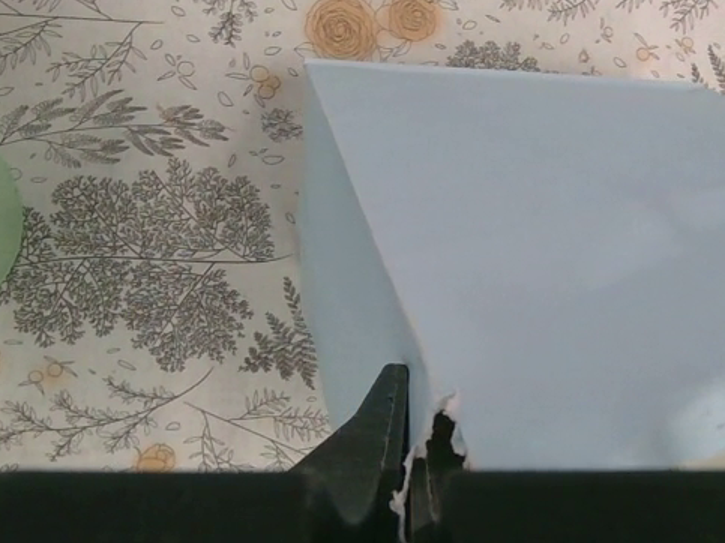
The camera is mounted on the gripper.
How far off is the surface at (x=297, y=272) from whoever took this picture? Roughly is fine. ~351 mm
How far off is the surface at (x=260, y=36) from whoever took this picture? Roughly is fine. ~349 mm
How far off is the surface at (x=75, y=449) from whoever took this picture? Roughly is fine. ~332 mm
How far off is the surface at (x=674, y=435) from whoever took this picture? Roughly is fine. ~107 mm
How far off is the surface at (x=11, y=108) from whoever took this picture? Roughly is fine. ~330 mm
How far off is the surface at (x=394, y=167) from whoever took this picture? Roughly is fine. ~202 mm
